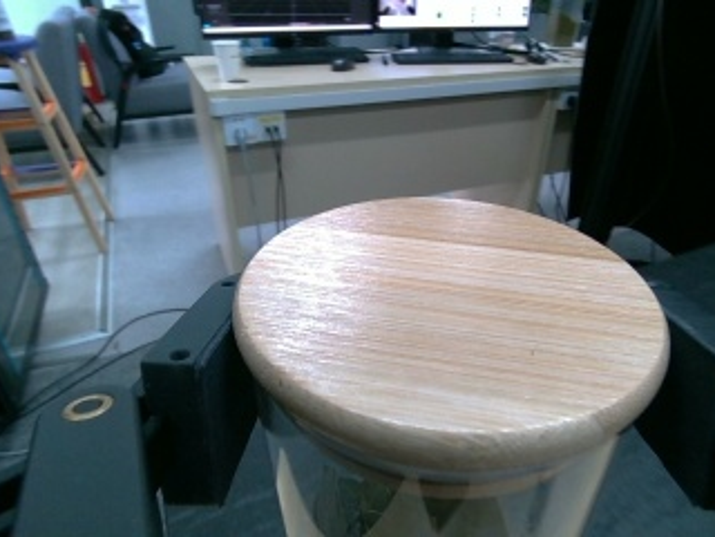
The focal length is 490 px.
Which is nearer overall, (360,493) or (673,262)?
(360,493)

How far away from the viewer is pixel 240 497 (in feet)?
0.765

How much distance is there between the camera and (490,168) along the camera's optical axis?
5.547 feet

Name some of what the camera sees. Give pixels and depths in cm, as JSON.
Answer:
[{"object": "wooden lid", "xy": [452, 325], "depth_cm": 7.1}]

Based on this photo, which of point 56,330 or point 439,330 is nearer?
point 439,330

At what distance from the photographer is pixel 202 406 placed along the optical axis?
7.0 cm

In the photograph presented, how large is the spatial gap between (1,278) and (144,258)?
66.3cm

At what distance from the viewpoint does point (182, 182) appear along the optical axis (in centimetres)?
268.7

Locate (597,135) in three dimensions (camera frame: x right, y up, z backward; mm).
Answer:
(700, 388, -1367)

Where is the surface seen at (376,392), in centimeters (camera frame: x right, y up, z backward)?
(0.2, -1.6, -6.1)

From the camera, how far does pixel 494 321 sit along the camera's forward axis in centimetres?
7.2

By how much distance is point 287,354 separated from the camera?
67 mm

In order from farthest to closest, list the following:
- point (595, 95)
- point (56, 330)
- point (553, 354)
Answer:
point (56, 330) → point (595, 95) → point (553, 354)

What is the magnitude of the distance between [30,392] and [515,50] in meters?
1.871

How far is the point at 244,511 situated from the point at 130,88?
334.3 cm

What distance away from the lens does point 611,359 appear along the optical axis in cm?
6.5

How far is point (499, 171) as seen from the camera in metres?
1.708

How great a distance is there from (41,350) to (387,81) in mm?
1319
